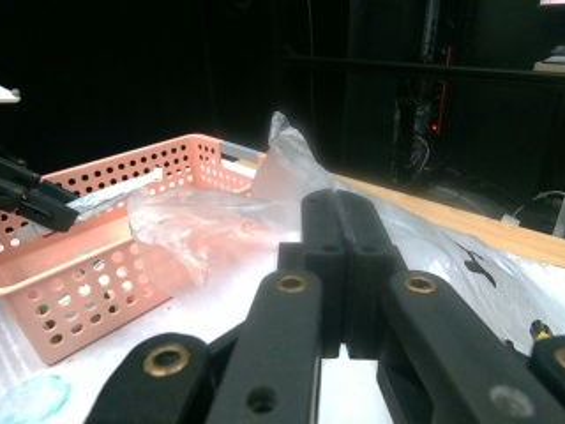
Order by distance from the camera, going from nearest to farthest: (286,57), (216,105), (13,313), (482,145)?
(13,313)
(286,57)
(216,105)
(482,145)

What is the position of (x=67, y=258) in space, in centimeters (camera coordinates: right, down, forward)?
(-24.0, 5.2, 44.2)

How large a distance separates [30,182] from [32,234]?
0.120 meters

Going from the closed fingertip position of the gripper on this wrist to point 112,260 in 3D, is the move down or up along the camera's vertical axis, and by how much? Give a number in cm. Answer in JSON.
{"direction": "down", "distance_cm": 3.2}

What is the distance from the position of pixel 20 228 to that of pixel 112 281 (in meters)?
0.197

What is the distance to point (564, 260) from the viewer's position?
1.265ft

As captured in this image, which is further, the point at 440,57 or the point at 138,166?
the point at 440,57

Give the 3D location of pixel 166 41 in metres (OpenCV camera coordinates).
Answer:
(-0.379, -0.563, 1.282)

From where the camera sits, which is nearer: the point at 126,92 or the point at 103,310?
the point at 103,310

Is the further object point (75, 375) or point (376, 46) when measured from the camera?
point (376, 46)

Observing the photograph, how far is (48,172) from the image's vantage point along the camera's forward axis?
1.124 m

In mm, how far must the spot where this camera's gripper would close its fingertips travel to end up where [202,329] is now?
252

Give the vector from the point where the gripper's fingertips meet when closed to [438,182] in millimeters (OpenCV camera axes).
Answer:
(808, -160, 1864)

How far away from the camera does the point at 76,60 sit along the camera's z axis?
1090 millimetres

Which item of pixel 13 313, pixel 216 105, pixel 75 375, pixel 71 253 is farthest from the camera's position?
pixel 216 105

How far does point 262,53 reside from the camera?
140.9cm

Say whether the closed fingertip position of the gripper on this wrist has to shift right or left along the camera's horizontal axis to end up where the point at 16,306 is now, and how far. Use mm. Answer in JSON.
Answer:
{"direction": "left", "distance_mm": 196}

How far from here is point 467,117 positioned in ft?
6.033

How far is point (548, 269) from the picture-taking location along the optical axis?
33.1 cm

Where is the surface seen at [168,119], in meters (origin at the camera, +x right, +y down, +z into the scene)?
(-0.398, -0.326, 1.370)

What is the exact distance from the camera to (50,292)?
0.927ft

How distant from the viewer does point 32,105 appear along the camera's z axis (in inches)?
41.07

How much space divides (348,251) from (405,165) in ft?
6.345

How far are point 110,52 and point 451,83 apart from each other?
153.8 cm

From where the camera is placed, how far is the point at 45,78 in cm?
104.5

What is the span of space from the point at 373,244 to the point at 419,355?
0.028 m

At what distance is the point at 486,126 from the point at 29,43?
177.3cm
